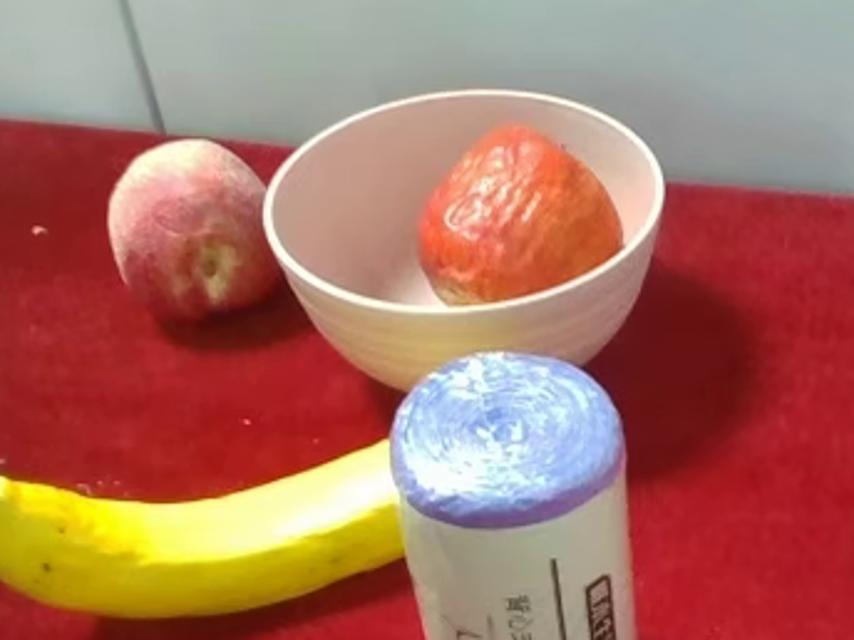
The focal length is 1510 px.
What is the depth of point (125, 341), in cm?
60.8
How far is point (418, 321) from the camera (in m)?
0.496
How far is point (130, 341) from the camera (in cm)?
60.8
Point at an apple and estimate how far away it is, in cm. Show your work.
Location: (522, 219)
Opposite edges: (421, 260), (592, 174)
Size in pixels = √((592 − 421)² + (260 − 174)²) = 191 px
Physical size ≈ 7.0 cm
Depth = focal length × physical size ÷ size in pixels = 1510 × 7.0 ÷ 191 = 55.3 cm
